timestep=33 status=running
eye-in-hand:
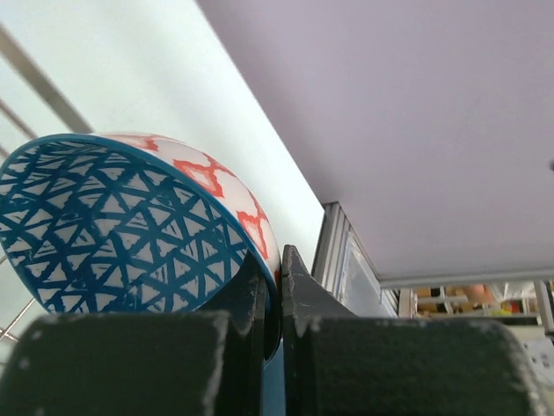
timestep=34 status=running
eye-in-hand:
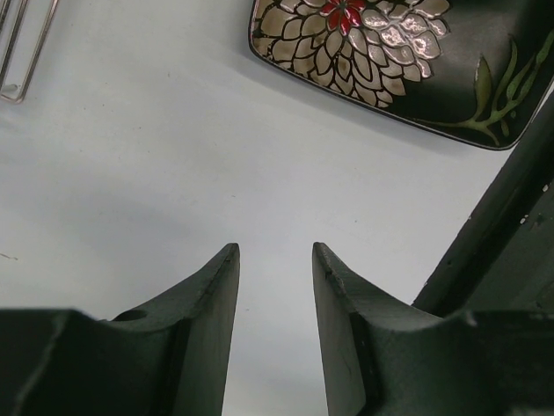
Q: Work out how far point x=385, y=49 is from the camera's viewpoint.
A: 0.222 m
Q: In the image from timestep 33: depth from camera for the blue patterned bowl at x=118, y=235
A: 0.166 m
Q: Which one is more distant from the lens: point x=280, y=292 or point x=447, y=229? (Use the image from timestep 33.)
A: point x=447, y=229
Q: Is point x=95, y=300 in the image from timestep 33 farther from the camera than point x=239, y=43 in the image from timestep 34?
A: nope
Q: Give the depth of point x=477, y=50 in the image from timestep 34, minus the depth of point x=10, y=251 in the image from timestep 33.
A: 0.079 m
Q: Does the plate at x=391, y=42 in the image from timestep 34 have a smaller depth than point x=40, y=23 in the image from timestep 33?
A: yep
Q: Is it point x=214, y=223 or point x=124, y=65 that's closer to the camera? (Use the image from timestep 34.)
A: point x=124, y=65
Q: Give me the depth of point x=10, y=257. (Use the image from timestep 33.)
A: 0.146 m
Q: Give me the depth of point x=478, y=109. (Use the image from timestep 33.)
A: 0.543 m
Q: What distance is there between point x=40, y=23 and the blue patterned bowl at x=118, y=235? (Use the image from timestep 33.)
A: 0.222 m
